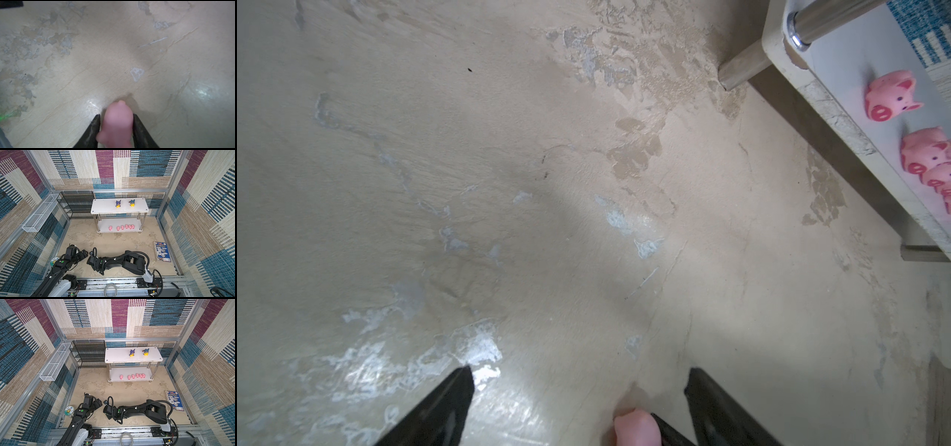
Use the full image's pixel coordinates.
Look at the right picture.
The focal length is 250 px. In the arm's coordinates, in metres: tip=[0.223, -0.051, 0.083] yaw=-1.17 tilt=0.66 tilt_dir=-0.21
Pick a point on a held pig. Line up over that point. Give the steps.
Held pig: at (635, 424)
Spot straight below the gripper: (530, 306)
Error right in the image ~ 0.065 m
Error up in the image ~ -0.075 m
Image right, in the arm's axes = (cos(yaw), sin(yaw)) = (cos(-1.17), sin(-1.17)) = (0.390, -0.921)
Image up, in the arm's axes = (-sin(yaw), cos(yaw)) = (0.921, 0.390)
Move = error right * image right + error up * image up = 0.065 * (0.390, -0.921) + (-0.075) * (0.921, 0.390) = (-0.044, -0.089) m
Goal = tip + move = (0.223, -0.051) + (-0.044, -0.089) = (0.179, -0.140) m
Distance to move = sqrt((-0.044)**2 + (-0.089)**2) = 0.099 m
Lined up already (within 0.02 m)? 0.099 >= 0.02, so no
